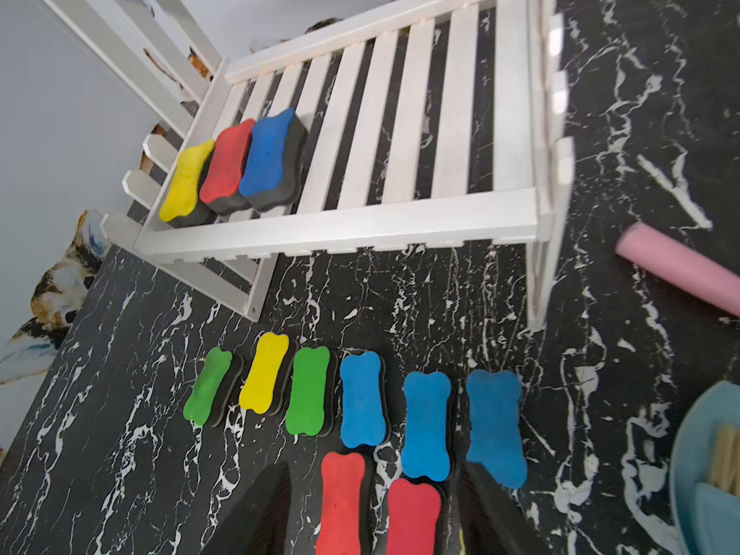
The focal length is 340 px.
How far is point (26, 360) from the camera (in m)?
0.542
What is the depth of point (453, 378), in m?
0.278
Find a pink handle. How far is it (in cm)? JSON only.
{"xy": [651, 249], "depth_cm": 24.1}
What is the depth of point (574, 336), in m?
0.257
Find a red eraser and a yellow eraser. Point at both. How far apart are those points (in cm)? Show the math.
Red eraser: pixel (413, 500), depth ≈ 23.7 cm
Yellow eraser: pixel (256, 395), depth ≈ 32.2 cm
Gap across the image ≈ 14.7 cm
Depth gap = 32.2 - 23.7 = 8.5 cm
Straight-line distance = sqrt(gap across the image^2 + depth gap^2) = sqrt(14.7^2 + 8.5^2) = 17.0 cm
